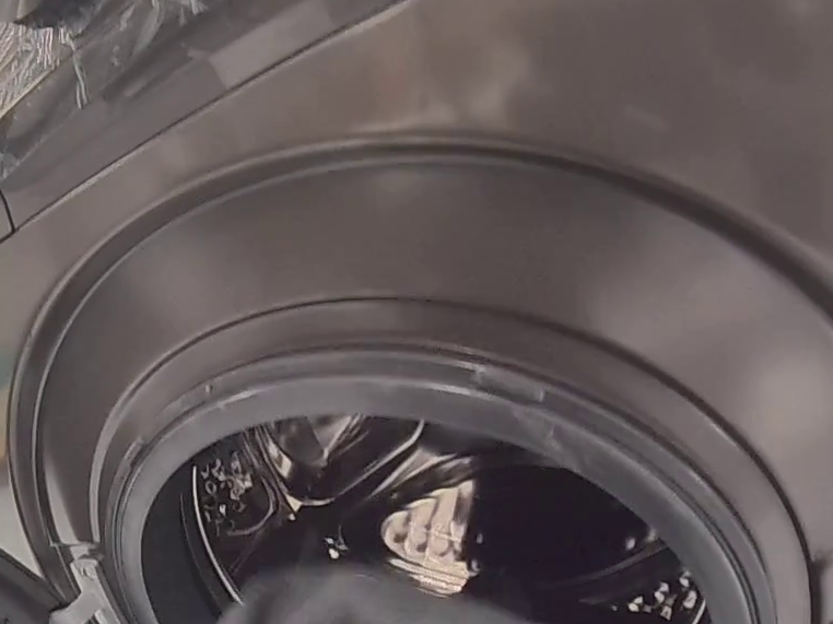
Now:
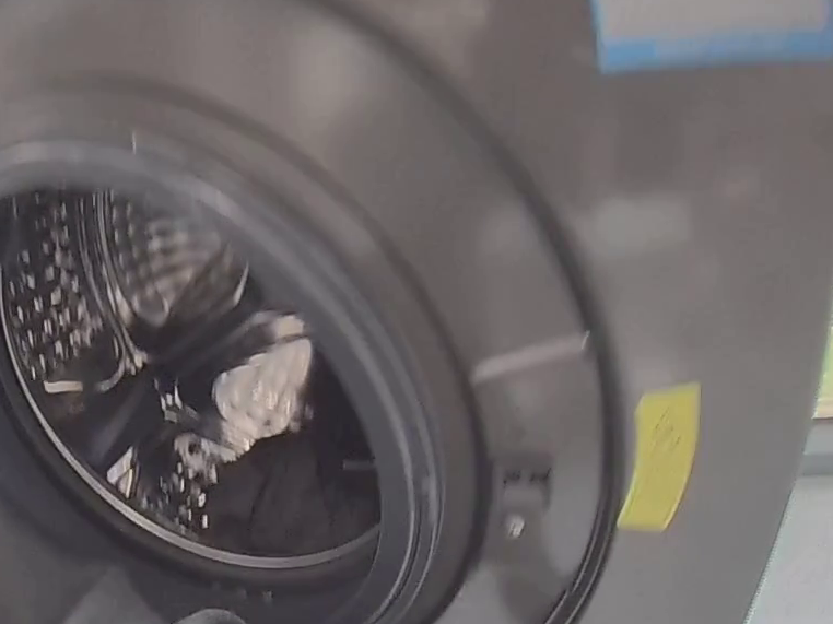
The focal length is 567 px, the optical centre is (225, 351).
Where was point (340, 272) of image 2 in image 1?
[708, 488]
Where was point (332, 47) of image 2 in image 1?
[724, 262]
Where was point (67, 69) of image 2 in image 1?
[363, 282]
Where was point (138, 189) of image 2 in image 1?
[474, 421]
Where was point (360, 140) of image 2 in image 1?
[741, 355]
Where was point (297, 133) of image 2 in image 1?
[671, 351]
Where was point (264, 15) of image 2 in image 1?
[645, 227]
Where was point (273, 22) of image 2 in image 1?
[656, 235]
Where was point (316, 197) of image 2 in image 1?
[686, 414]
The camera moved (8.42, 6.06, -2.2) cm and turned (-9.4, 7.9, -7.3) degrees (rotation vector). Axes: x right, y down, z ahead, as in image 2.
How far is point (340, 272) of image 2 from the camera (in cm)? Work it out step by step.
Match in image 1: (708, 488)
Lens distortion: too large to triangulate
Depth: about 18.5 cm
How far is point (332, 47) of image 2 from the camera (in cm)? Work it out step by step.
Match in image 1: (724, 262)
Lens distortion: too large to triangulate
Depth: about 15.1 cm
